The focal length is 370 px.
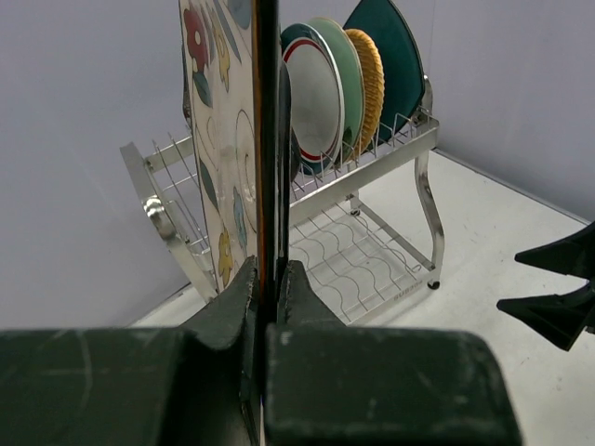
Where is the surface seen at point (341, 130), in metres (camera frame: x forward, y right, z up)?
(0.428, 0.060, 0.113)

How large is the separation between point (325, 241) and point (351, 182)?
416mm

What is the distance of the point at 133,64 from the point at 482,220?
2.492ft

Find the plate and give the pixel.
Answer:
[224,139]

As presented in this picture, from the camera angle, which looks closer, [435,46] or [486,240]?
[486,240]

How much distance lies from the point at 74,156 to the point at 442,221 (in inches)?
29.41

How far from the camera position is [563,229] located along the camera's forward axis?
0.757m

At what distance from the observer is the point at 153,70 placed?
588 mm

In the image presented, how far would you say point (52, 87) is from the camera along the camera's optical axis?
0.523m

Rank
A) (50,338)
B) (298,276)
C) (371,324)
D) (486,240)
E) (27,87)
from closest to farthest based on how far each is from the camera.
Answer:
(50,338) < (298,276) < (27,87) < (371,324) < (486,240)

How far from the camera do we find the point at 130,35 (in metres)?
0.545

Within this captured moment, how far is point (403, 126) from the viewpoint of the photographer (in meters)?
0.485

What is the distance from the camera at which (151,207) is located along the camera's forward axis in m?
0.410

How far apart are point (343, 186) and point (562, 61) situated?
57.4 centimetres

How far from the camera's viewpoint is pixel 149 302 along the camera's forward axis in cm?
82.9

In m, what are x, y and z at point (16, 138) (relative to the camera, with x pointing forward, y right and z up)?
(0.528, -0.401, 0.128)

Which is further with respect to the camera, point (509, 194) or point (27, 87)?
point (509, 194)

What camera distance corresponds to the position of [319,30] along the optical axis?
42.9cm
